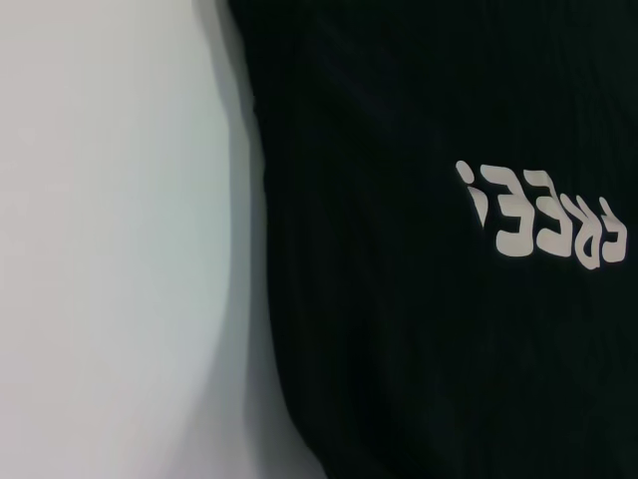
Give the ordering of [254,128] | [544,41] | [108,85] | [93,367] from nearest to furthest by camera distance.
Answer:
[93,367] < [108,85] < [254,128] < [544,41]

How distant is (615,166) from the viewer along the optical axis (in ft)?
1.44

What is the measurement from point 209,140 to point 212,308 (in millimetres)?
63

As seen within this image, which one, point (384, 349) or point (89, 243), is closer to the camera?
point (89, 243)

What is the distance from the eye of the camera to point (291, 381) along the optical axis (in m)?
0.21

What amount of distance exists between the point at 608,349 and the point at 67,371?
30.4 cm

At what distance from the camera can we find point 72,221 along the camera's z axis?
0.589 feet

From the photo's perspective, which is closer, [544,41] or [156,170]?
[156,170]

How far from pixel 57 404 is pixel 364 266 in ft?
0.36

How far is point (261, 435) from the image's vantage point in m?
0.20

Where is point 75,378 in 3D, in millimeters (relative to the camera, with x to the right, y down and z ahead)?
(-64, 37, 167)

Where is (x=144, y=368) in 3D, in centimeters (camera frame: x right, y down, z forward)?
(-4.9, 3.7, 18.0)

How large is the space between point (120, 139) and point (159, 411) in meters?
0.09

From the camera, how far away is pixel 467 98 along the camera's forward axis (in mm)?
339

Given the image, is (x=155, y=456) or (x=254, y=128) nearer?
(x=155, y=456)

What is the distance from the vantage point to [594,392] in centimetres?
33.0

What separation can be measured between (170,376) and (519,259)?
0.20 metres

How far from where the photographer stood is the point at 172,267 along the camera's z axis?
0.20m

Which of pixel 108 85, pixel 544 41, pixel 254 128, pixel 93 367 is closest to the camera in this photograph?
pixel 93 367

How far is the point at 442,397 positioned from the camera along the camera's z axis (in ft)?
0.77

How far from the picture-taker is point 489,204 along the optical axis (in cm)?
31.7

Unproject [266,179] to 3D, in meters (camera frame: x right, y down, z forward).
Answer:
(-0.017, -0.024, 0.226)
